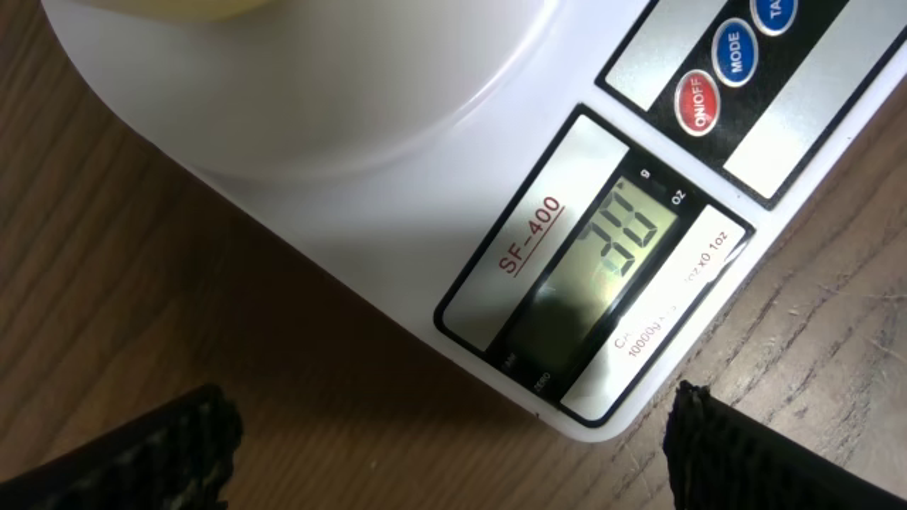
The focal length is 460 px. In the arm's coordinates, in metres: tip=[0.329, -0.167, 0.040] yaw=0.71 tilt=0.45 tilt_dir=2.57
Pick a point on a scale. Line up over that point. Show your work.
Scale: pixel (540, 163)
Spot straight below the gripper: (467, 379)
Gap right in the image: about 0.018 m
Gap up in the image: about 0.057 m
Image right, in the arm's axes = (cos(yaw), sin(yaw)) = (cos(0.71), sin(0.71)) = (0.758, 0.652)
Image up, in the arm's axes = (-sin(yaw), cos(yaw)) = (-0.652, 0.758)
Move = gap right * image right + gap up * image up = 0.018 * (0.758, 0.652) + 0.057 * (-0.652, 0.758) = (-0.024, 0.055) m
New position = tip + move = (0.329, -0.167) + (-0.024, 0.055) = (0.305, -0.112) m
Length of the move = sqrt((-0.024)^2 + 0.055^2) = 0.060 m
Lined up before moving (within 0.02 m)? 0.060 >= 0.02, so no
